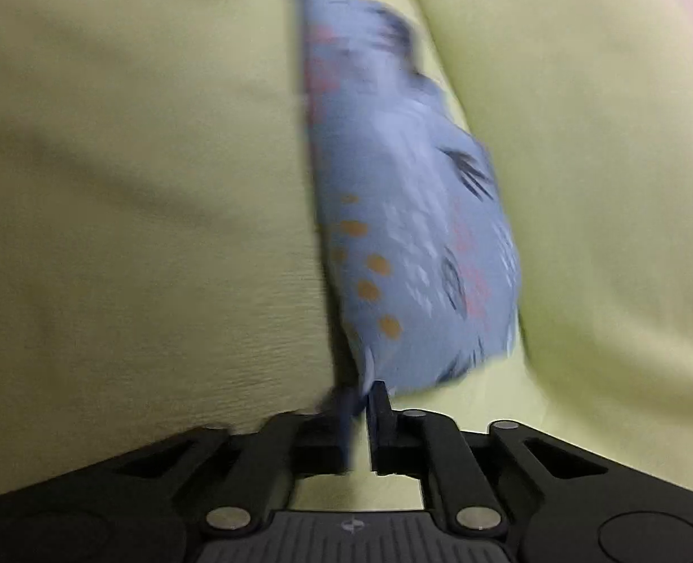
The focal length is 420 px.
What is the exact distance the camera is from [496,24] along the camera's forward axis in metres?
0.527

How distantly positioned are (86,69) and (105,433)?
0.295 ft

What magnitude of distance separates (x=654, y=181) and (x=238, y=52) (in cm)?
50.2

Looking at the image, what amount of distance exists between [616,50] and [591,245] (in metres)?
0.287

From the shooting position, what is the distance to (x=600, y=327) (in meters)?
0.454

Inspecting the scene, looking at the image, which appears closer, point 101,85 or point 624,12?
point 101,85

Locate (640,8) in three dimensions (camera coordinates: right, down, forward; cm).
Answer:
(42.5, -40.7, 40.5)

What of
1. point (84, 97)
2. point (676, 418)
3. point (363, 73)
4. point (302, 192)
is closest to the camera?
point (84, 97)

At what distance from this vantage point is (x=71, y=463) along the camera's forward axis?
0.066m

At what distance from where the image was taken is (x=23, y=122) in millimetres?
69

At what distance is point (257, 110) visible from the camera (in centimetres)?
14.4

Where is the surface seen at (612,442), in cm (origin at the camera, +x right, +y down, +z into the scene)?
(34.4, 20.5, 44.0)

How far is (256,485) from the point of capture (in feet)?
0.210

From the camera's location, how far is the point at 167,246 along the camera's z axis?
101mm

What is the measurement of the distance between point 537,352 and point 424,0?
23.64 inches

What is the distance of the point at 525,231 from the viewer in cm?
51.0

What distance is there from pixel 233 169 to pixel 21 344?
0.085m

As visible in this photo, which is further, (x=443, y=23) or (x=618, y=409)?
(x=443, y=23)

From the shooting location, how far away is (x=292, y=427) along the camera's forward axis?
0.089 m

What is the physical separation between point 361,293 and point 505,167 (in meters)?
0.450

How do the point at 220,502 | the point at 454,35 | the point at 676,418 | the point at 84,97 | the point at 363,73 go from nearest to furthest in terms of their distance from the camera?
the point at 220,502 < the point at 84,97 < the point at 363,73 < the point at 676,418 < the point at 454,35

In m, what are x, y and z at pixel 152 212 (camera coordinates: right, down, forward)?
(-0.049, -0.018, 0.099)

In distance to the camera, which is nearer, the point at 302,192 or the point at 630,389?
the point at 302,192
